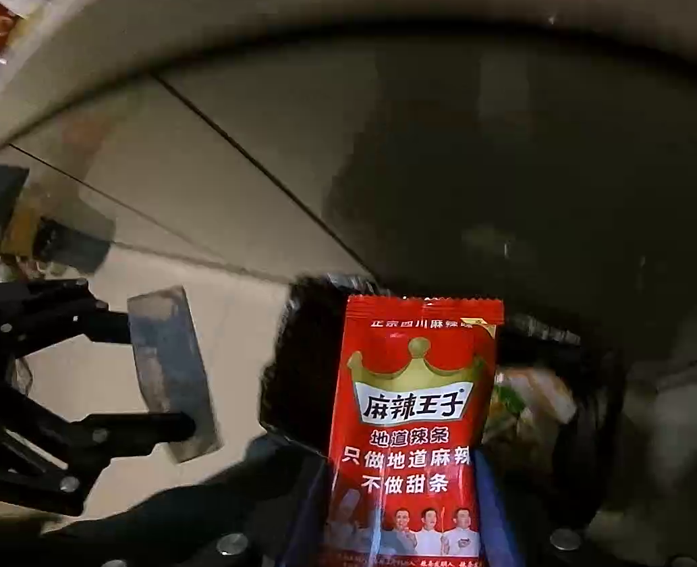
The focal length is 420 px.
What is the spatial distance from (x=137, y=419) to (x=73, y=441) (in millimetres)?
32

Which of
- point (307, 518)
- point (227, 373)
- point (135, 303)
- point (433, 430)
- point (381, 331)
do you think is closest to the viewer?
point (307, 518)

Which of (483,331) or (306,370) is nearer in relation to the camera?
(483,331)

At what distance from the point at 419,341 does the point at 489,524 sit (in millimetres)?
65

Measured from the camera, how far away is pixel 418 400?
0.398ft

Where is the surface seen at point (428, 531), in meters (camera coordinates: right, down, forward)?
(0.019, 0.063, 0.091)

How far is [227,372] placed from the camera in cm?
87.9

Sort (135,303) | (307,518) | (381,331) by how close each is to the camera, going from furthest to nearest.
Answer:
(135,303) > (381,331) > (307,518)

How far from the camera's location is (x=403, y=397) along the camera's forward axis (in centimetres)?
12.3

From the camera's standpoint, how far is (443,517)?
9.3 centimetres

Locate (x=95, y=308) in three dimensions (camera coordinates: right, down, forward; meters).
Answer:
(-0.140, 0.007, 0.199)

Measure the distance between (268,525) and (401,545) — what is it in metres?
0.036

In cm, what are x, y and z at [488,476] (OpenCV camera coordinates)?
(3.7, 5.0, 9.6)

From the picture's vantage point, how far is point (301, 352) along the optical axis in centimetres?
45.8

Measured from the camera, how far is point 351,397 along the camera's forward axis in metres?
0.126

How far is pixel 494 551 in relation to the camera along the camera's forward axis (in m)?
0.075

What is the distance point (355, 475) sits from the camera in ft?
0.351

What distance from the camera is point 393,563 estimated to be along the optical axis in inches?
3.40

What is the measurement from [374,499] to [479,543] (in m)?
0.031

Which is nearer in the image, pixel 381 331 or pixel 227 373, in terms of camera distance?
pixel 381 331

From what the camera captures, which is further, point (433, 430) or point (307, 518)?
point (433, 430)

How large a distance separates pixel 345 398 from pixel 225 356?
0.823m

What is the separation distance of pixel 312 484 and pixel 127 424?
99 millimetres
